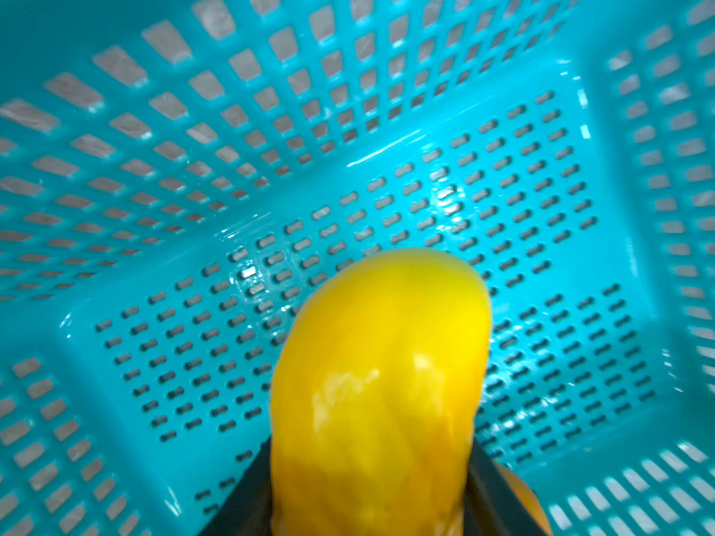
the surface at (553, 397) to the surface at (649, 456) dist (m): 0.05
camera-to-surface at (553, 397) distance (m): 0.16
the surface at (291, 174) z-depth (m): 0.13
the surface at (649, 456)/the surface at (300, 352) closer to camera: surface at (300, 352)
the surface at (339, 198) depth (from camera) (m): 0.15
